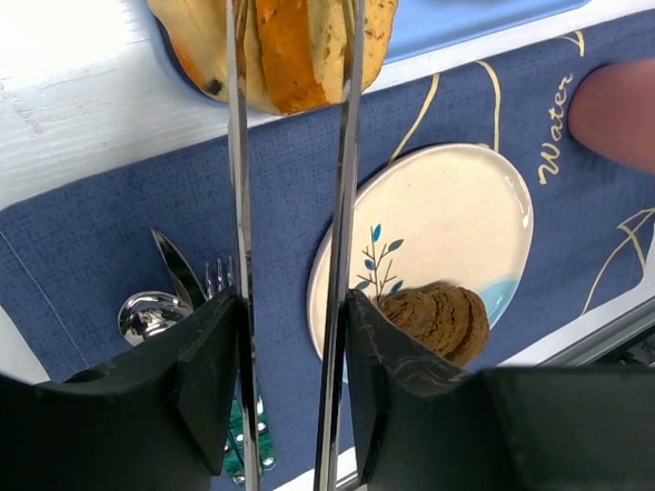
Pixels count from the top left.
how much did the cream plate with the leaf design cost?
Can't tell from the photo.
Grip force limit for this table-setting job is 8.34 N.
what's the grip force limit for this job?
8.34 N
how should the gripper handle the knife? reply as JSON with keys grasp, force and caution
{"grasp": "by the handle", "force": "moderate", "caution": "keep the blade pointed away from people"}
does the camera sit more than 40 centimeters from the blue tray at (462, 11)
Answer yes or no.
no
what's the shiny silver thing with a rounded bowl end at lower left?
It's a metal spoon.
